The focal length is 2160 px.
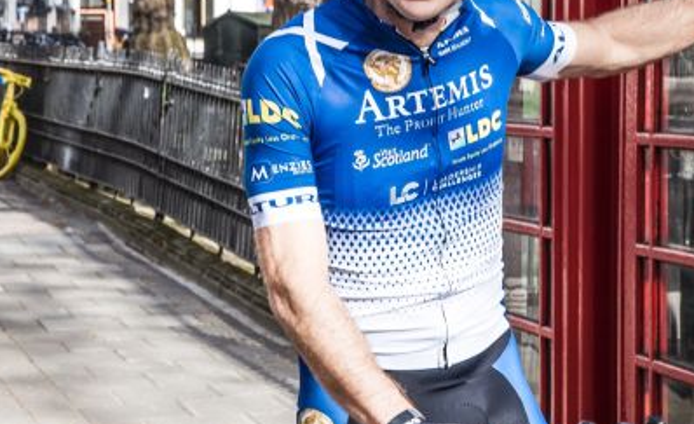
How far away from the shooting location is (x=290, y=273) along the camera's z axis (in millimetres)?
3506

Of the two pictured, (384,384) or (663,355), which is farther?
(663,355)

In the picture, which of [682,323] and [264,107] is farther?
[682,323]

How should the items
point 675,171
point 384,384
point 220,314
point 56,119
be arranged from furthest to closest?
point 56,119 → point 220,314 → point 675,171 → point 384,384

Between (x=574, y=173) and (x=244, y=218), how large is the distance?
7.64 metres

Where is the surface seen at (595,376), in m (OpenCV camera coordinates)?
(0.62, 0.41, 5.44)

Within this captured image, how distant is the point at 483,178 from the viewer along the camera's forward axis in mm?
3839

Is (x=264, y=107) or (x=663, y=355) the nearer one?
(x=264, y=107)

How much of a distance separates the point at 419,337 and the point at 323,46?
53 centimetres

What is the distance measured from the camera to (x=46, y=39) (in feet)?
210

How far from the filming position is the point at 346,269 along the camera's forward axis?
371 cm

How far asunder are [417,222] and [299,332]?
358 mm

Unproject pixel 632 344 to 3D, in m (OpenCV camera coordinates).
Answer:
(0.69, 0.32, 5.24)

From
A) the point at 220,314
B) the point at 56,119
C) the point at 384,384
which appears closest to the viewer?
the point at 384,384

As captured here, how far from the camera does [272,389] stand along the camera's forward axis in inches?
391

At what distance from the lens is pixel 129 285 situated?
13564 mm

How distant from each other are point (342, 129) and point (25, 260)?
1135 cm

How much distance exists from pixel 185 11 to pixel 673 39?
2813 inches

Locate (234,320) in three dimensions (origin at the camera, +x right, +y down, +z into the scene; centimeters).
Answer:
(-63, 60, 1209)

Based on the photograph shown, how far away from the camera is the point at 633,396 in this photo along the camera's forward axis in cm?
527

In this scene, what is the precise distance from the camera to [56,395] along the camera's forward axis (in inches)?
378

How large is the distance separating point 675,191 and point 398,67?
1569 mm

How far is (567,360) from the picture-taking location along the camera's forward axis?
18.1 ft
